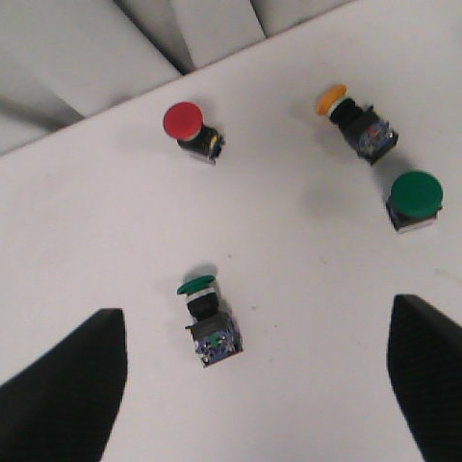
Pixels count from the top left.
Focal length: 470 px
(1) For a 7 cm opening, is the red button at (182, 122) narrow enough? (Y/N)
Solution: Y
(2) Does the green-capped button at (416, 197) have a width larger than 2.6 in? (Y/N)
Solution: N
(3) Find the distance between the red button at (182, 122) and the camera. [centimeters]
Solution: approximately 43.4 cm
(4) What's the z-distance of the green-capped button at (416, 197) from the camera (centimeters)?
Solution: approximately 36.8 cm
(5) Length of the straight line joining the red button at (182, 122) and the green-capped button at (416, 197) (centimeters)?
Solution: approximately 21.7 cm
